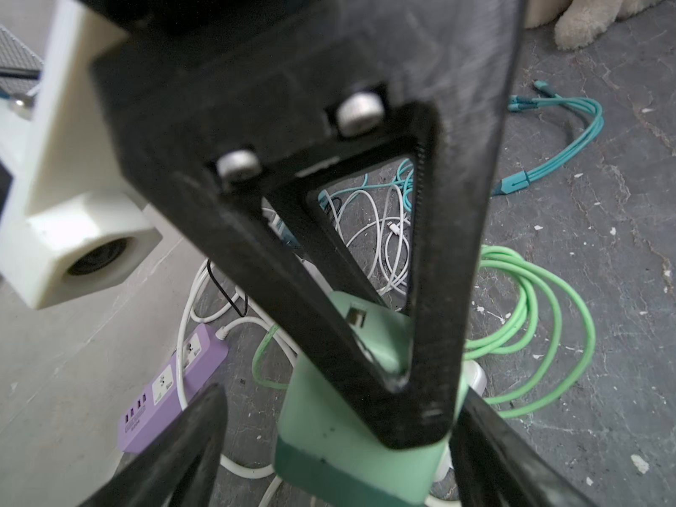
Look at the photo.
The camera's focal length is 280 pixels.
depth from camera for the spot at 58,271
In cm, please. about 7.8 centimeters
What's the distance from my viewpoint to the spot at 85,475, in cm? about 38.0 centimeters
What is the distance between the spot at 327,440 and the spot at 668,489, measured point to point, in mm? about 209 millimeters
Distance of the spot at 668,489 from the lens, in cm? about 15.5 centimeters
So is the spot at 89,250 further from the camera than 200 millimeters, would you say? nope
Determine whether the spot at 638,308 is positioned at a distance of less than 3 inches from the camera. nope
